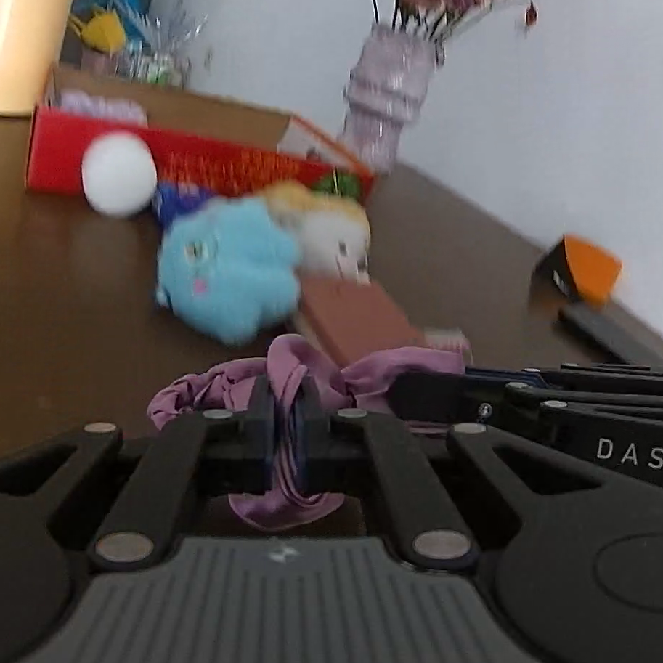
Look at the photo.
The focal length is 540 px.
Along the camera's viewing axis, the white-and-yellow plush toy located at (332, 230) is 38.6 centimetres out.
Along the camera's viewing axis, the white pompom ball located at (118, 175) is 40.5 centimetres out.
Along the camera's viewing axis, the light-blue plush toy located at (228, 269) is 31.5 centimetres out.
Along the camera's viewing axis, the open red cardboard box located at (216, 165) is 47.2 centimetres out.
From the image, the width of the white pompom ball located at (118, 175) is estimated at 6.1 centimetres.
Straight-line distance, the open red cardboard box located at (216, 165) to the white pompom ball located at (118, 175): 9.8 centimetres.
